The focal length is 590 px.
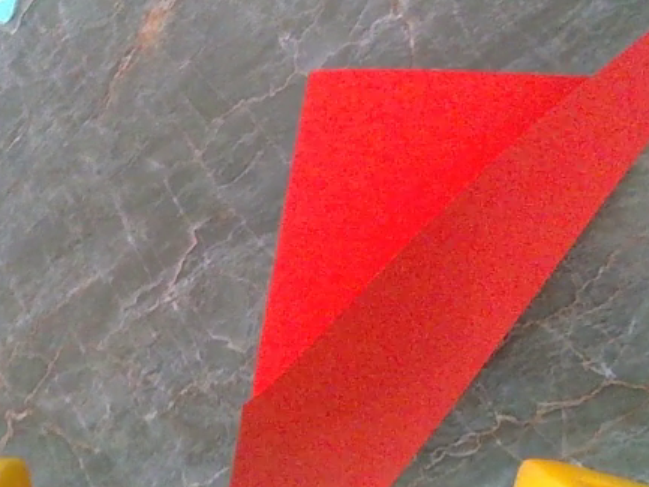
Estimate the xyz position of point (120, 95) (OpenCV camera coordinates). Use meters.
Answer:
(-0.070, -0.051, 0.198)

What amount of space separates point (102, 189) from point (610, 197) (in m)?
0.154

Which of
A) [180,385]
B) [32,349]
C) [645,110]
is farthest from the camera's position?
[32,349]

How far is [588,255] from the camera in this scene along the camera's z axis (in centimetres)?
14.1

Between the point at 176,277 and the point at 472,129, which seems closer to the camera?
the point at 472,129

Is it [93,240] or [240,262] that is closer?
[240,262]

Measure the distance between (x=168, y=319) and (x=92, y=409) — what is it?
0.045 m

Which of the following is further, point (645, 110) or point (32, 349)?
point (32, 349)

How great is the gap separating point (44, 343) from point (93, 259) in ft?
0.125

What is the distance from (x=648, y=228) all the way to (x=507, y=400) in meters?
0.050

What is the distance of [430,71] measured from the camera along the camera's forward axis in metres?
0.158

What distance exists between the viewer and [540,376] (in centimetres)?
14.2

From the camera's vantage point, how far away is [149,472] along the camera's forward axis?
182 millimetres

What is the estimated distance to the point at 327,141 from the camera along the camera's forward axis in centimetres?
16.7

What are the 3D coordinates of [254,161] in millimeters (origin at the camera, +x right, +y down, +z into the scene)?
(-21, -25, 176)

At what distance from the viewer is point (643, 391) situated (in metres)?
0.135

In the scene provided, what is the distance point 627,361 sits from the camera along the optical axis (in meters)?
0.136

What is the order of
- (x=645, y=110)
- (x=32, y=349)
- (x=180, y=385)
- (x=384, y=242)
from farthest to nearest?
1. (x=32, y=349)
2. (x=180, y=385)
3. (x=384, y=242)
4. (x=645, y=110)

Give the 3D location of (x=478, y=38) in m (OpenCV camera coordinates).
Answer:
(0.039, -0.052, 0.155)

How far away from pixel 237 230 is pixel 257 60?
0.170ft

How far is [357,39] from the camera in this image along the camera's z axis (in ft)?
0.548

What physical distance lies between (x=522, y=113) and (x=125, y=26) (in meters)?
0.135

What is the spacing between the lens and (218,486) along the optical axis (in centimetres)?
17.2
